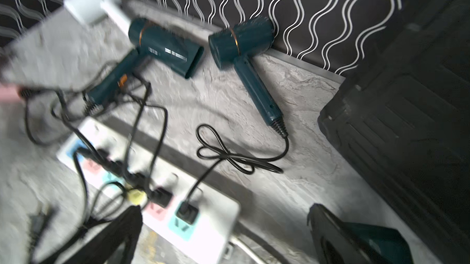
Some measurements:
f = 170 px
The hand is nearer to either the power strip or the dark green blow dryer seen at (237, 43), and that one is the power strip.
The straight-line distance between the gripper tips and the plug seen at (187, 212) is six inches.
